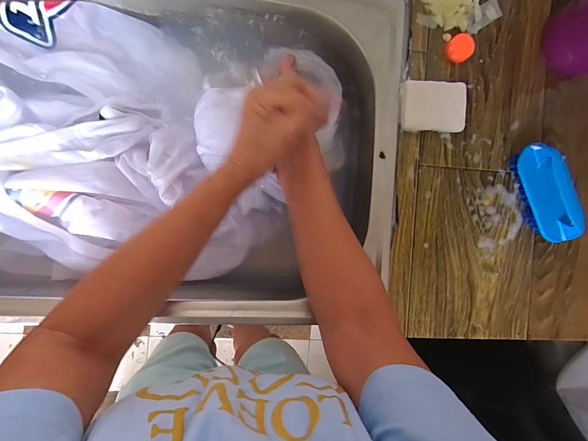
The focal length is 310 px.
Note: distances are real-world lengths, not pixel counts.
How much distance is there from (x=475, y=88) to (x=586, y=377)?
0.885 metres

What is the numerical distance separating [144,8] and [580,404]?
1.256 m

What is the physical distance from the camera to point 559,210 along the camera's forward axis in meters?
0.388

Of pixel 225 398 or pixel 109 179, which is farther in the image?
pixel 109 179

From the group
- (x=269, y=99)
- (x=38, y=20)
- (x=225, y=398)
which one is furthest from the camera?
(x=38, y=20)

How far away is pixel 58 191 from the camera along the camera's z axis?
1.154ft

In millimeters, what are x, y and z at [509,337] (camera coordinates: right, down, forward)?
(293, 159, 420)

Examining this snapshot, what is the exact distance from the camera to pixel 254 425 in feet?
0.645

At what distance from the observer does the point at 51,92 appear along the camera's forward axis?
14.68 inches

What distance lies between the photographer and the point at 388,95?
38.1cm

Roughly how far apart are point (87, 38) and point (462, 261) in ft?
1.797

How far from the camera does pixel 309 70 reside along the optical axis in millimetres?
423

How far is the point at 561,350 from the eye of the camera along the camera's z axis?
33.91 inches

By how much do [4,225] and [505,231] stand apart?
2.026 ft

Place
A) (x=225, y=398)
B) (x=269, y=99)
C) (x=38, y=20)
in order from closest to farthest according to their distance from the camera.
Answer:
(x=225, y=398) < (x=269, y=99) < (x=38, y=20)

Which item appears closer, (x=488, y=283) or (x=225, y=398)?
(x=225, y=398)

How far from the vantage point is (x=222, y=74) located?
402 millimetres

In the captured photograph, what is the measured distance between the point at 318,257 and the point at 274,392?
149 millimetres

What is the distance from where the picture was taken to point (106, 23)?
37.8 centimetres

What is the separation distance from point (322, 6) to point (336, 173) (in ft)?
0.674

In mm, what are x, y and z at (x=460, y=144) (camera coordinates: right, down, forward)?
(214, -97, 399)

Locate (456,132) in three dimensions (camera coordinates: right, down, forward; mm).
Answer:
(205, -111, 392)

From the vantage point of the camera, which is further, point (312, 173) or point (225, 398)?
point (312, 173)
